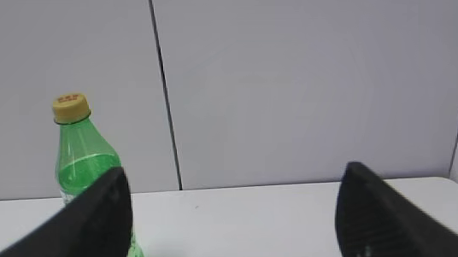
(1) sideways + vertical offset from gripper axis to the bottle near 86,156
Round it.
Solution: Left: 12 centimeters and down: 11 centimeters
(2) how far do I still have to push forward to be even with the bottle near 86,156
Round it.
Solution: Roughly 21 centimeters
